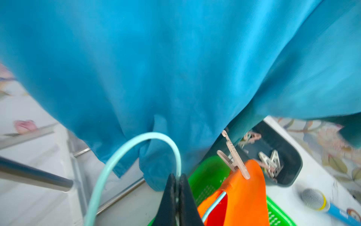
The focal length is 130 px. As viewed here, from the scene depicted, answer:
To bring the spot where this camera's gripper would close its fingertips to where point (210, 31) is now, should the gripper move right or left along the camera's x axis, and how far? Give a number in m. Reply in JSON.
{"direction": "right", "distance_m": 0.032}

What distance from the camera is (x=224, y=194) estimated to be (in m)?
0.15

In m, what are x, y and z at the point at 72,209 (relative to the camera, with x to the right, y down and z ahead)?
(-0.232, 0.200, 0.275)

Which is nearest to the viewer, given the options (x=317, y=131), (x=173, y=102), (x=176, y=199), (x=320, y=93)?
(x=176, y=199)

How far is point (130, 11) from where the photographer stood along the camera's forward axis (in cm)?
13.5

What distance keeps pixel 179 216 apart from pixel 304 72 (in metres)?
0.16

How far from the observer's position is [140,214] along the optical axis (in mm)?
322

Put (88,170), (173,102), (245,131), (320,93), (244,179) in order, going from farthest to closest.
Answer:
(88,170) > (245,131) > (173,102) > (244,179) > (320,93)

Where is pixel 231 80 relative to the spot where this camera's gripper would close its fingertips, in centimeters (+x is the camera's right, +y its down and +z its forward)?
(6.2, -8.3, 5.5)

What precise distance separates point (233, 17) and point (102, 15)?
0.13 m

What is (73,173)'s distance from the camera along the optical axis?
31.6 cm

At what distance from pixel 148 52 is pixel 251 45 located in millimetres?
126

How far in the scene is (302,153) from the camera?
483 mm

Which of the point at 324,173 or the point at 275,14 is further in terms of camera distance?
the point at 324,173

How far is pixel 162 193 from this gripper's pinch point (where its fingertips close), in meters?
0.31

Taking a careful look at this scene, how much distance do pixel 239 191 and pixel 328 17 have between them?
0.617 feet

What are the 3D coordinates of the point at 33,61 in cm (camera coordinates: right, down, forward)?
(-18.5, -5.8, 16.1)

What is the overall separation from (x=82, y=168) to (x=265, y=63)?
469mm

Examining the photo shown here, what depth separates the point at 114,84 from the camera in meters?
0.19

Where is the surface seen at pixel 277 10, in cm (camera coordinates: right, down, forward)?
(7.9, -7.5, 10.1)

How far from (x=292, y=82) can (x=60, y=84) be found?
0.31 meters

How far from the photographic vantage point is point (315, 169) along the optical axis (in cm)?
45.4

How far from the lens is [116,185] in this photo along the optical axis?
347mm

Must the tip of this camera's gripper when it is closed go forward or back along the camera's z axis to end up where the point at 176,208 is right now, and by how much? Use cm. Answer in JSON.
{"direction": "back", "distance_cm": 2.3}

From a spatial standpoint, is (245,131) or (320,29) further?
(245,131)

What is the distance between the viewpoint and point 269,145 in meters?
0.47

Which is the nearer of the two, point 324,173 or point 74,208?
point 74,208
